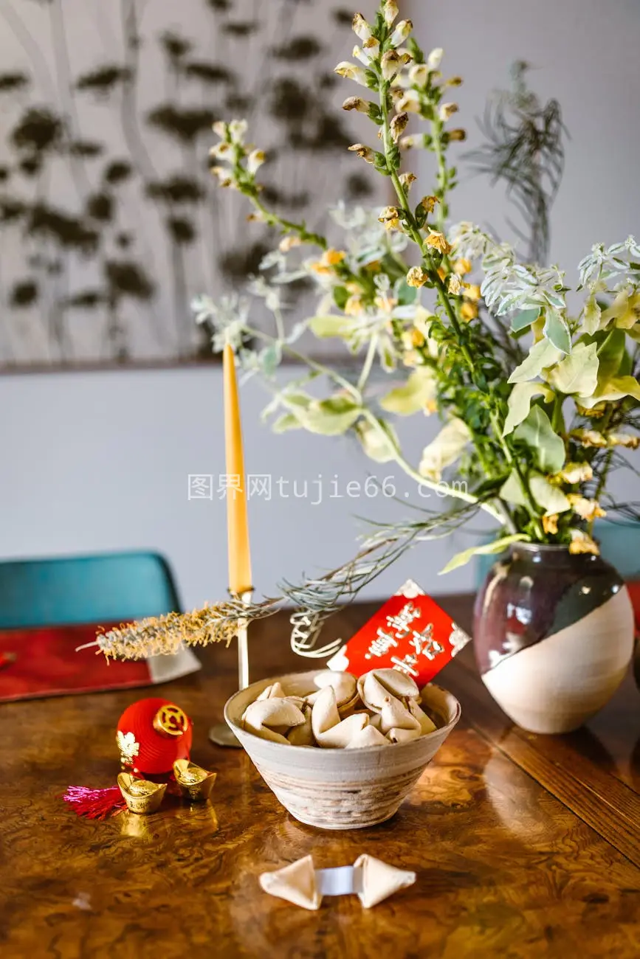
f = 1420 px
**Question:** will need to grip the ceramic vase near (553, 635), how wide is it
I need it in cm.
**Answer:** Around 14.7 centimetres, I'd say.

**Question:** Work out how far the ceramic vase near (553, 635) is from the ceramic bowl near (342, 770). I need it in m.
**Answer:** It comes to 0.249 metres.

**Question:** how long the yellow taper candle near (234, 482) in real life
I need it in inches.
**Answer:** 7.8 inches, roughly.

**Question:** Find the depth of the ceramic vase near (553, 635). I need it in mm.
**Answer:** Close to 1119 millimetres.

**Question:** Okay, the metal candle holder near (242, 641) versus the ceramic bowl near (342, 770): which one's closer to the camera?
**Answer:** The ceramic bowl, I think.

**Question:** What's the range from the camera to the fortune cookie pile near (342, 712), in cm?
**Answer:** I'd say 101.9 centimetres.

